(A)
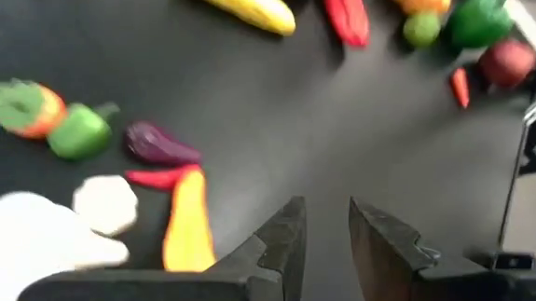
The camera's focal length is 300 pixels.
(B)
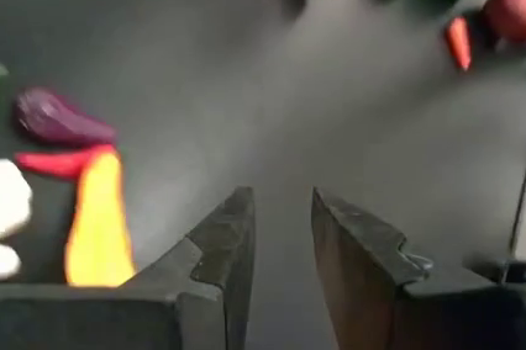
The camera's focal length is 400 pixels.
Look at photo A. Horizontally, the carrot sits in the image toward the right.
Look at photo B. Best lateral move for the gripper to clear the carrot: left.
